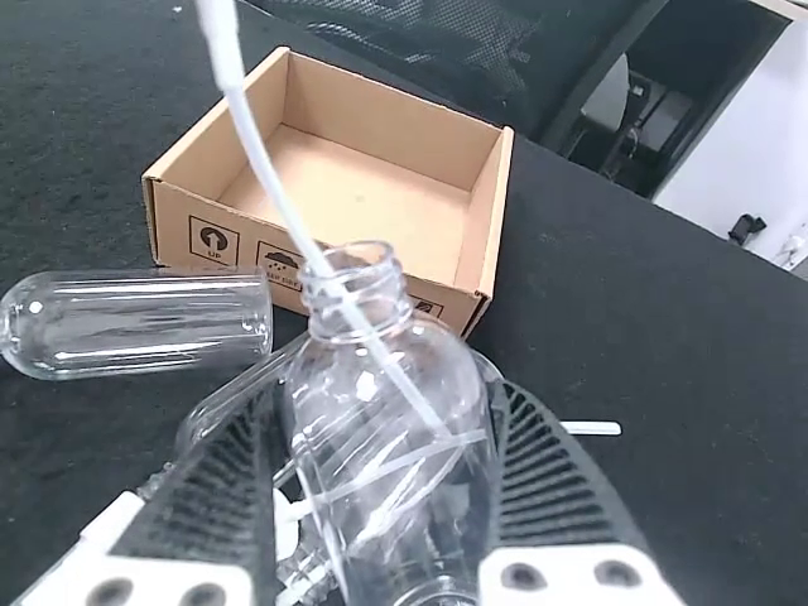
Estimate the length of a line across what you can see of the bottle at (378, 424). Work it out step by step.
Real span: about 4.2 cm
Edges: (285, 424), (489, 424)
Apparent span = 489 - 285 = 204 px
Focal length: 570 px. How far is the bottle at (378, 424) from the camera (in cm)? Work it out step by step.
Distance = focal length * real span / apparent span = 570 * 4.2 / 204 = 11.7 cm
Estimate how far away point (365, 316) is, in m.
0.115
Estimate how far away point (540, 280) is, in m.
0.327
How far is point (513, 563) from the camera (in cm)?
7.8
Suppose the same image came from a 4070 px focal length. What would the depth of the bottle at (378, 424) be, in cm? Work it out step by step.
Distance = focal length * real span / apparent span = 4070 * 4.2 / 204 = 83.8 cm
